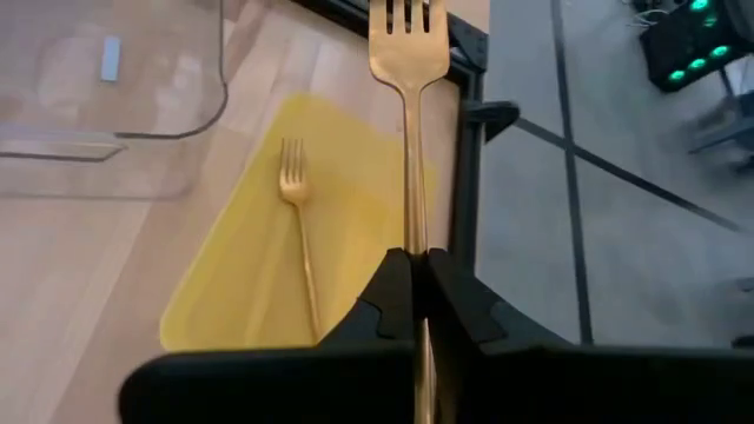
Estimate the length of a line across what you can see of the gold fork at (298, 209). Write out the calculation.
True size ~ 15.2 cm
Edges: (287, 141), (319, 334)
Size in the image = sqrt((319 - 287)**2 + (334 - 141)**2) = 196 px
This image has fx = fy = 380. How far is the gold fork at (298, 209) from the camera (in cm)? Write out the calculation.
Depth = focal length * true size / size in the image = 380 * 15.2 / 196 = 29.5 cm
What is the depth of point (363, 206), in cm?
33.3
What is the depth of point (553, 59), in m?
2.150
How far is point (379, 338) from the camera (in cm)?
6.0
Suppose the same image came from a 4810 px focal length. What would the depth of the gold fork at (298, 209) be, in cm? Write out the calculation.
Depth = focal length * true size / size in the image = 4810 * 15.2 / 196 = 373.0 cm
